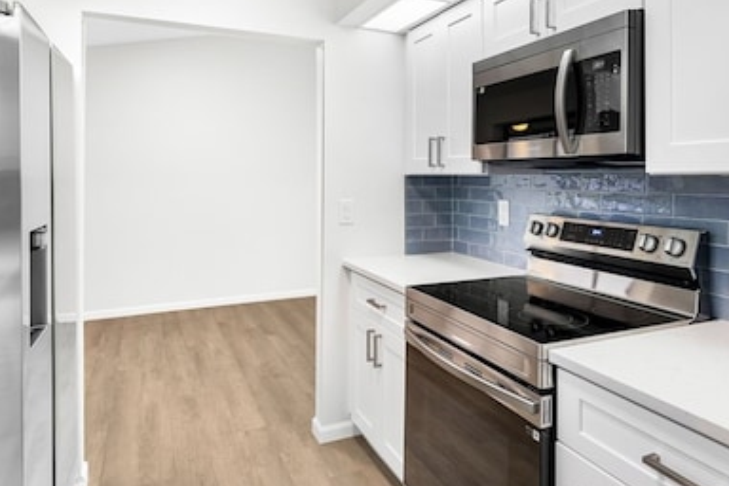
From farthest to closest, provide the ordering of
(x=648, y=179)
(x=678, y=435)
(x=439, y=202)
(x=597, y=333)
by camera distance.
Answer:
1. (x=439, y=202)
2. (x=648, y=179)
3. (x=597, y=333)
4. (x=678, y=435)

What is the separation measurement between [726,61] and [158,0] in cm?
230

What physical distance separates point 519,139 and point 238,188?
4129 millimetres

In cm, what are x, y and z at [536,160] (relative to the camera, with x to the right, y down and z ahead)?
(63, -30, 190)

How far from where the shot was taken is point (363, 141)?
286 centimetres

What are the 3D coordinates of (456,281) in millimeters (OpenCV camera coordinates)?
(380, 148, 2204)

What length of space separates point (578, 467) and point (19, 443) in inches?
56.2

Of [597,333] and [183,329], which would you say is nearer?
[597,333]

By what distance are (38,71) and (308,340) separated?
3.28 m

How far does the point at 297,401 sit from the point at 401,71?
2070 millimetres

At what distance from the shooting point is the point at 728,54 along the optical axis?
1.20 m

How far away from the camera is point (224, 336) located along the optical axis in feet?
15.4

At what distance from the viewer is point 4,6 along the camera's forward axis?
1396mm

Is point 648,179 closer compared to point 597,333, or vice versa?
point 597,333

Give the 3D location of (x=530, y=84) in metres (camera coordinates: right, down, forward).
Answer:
(0.60, -0.57, 1.84)

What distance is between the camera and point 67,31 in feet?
7.57

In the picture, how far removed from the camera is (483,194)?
109 inches

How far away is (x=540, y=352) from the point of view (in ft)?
4.54

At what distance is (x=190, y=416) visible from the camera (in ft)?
10.7

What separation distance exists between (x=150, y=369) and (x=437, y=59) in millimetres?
2935

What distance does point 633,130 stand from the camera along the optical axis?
147cm

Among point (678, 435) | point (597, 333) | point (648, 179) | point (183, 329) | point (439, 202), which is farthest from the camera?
point (183, 329)

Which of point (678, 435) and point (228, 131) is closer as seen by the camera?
point (678, 435)
